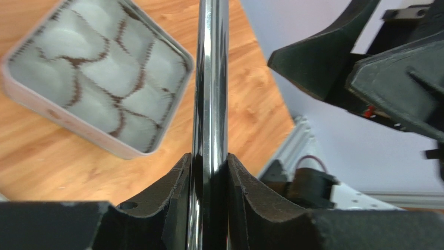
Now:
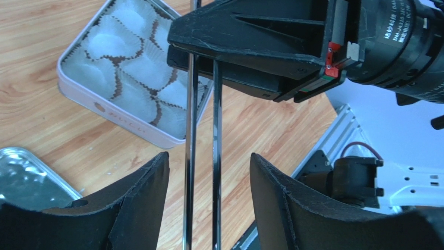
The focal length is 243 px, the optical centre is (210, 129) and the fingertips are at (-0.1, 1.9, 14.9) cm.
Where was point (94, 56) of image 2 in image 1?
[49, 56]
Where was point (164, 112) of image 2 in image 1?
[128, 121]
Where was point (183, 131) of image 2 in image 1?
[147, 142]
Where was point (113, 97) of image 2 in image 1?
[71, 103]
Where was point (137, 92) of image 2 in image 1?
[98, 98]
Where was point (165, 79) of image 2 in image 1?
[130, 86]
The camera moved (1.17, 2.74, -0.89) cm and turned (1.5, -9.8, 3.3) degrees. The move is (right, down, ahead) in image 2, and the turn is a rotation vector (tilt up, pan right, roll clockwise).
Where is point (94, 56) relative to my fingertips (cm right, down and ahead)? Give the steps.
In image 1: (49, 56)
Lens distortion: small
Without the rotation = (49, 56) rotated by (-1.5, 9.8, -3.3) degrees = (101, 76)
Parallax in y = 76 - 56 = 20 px
Pixels from centre = 76 - 129 = -53 px
Depth = (focal length × move down - pixels from centre × move ahead) / parallax = (243 × 2.74 - (-53) × (-0.89)) / 20 = (665.82 - 47.17) / 20 = 618.65 / 20 = 30.9 cm
Right of the camera ≈ -14.9 cm
Down from the camera ≈ -9.3 cm
From the fingertips = (right, down, depth) - fingertips = (-14.9, -9.3, 30.9) - (-0.1, 1.9, 14.9) = (-14.8, -11.2, 16.0) cm
If I closed now, would that point be between the fingertips? no
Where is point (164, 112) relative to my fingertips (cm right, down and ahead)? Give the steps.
In image 1: (128, 121)
Lens distortion: small
Without the rotation = (128, 121) rotated by (-1.5, 9.8, -3.3) degrees = (172, 131)
Parallax in y = 131 - 112 = 19 px
Pixels from centre = 131 - 129 = 2 px
Depth = (focal length × move down - pixels from centre × move ahead) / parallax = (243 × 2.74 - 2 × (-0.89)) / 19 = (665.82 - (-1.78)) / 19 = 667.6 / 19 = 35.1 cm
Right of the camera = (x - centre x) × depth / focal length = (164 - 210) × 35.1 / 243 = -6.6 cm
Down from the camera = (y - centre y) × depth / focal length = (112 - 129) × 35.1 / 243 = -2.5 cm
From the fingertips = (right, down, depth) - fingertips = (-6.6, -2.5, 35.1) - (-0.1, 1.9, 14.9) = (-6.5, -4.4, 20.2) cm
If I closed now, would that point be between the fingertips? no
